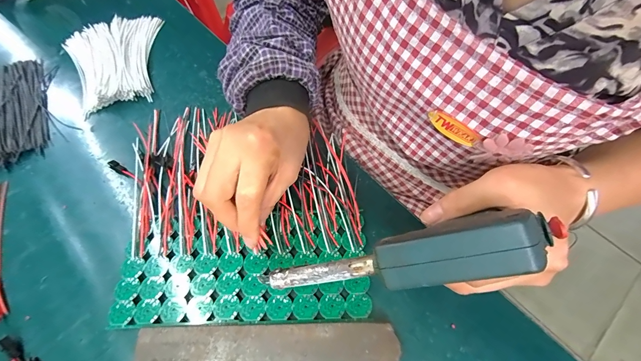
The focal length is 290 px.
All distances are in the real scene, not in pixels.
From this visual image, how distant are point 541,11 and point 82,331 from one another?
15.96 inches

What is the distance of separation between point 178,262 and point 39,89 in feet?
1.018

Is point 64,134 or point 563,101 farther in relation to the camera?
point 64,134

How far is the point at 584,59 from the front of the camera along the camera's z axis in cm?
16.6

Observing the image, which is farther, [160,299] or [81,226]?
[81,226]

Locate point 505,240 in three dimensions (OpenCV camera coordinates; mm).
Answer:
(89, 29, 142)

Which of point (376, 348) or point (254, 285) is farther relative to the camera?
point (254, 285)

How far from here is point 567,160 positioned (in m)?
0.243

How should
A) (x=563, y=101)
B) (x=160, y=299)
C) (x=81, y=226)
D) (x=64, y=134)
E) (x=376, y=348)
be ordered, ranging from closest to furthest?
1. (x=563, y=101)
2. (x=376, y=348)
3. (x=160, y=299)
4. (x=81, y=226)
5. (x=64, y=134)

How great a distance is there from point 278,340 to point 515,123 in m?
0.234

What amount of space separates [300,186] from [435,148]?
12.9cm

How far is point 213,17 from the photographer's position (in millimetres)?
1183

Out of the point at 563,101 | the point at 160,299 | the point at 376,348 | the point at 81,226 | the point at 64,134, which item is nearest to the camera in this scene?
the point at 563,101

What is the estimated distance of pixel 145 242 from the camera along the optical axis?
0.895 feet

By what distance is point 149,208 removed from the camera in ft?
0.926

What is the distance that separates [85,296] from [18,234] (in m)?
0.105

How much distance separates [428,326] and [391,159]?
0.179 metres

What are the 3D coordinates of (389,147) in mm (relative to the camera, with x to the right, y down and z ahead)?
(81, -39, 344)

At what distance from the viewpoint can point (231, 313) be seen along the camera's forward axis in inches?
9.57

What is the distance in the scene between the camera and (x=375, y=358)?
0.722 ft

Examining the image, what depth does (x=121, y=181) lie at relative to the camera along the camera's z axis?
12.25 inches

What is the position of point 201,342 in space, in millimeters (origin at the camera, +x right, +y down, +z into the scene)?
(-91, 124, 226)

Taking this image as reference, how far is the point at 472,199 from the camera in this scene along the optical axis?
0.202 m
